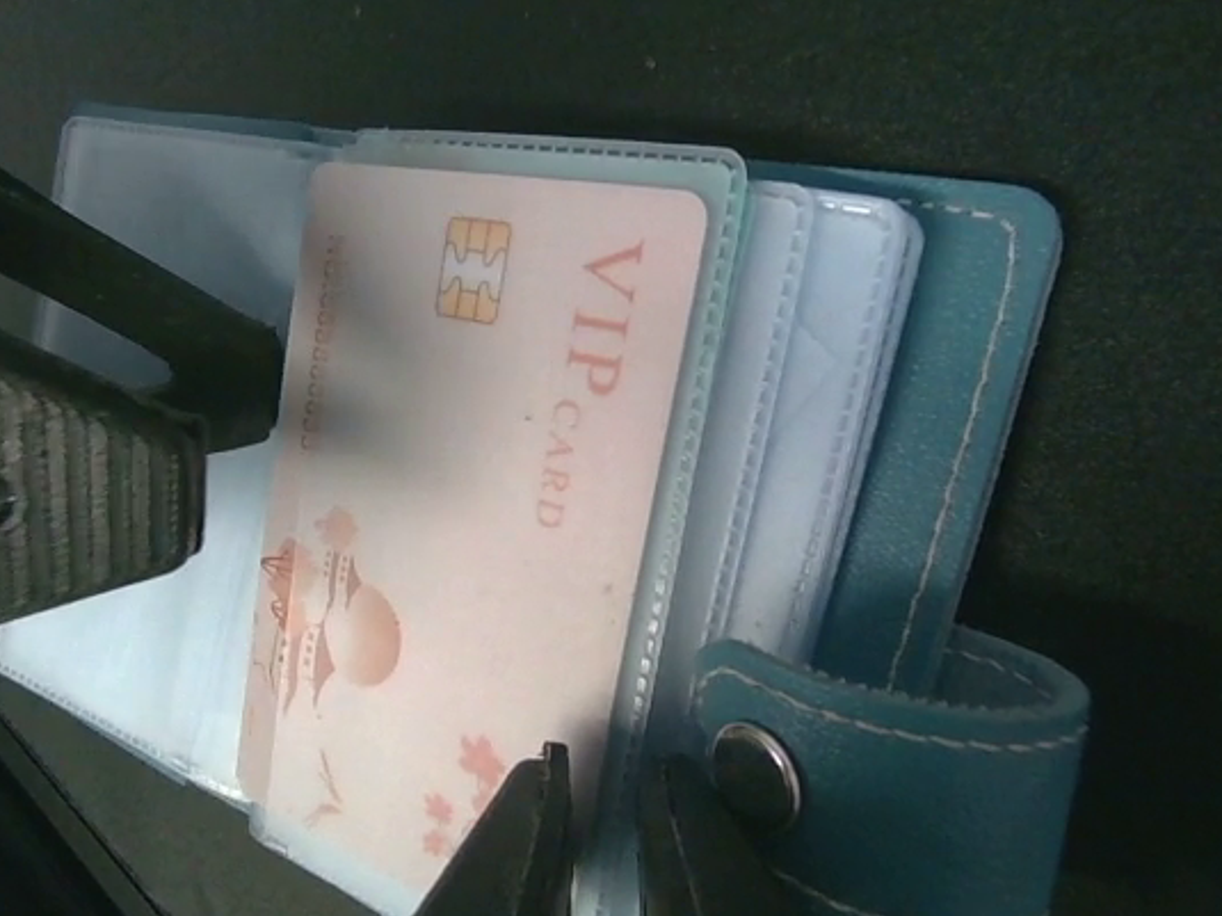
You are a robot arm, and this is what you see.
How long is the thin pale credit card, in centimeters?
8.3 cm

From the camera, how far is the thin pale credit card, in centimeters?
9.8 cm

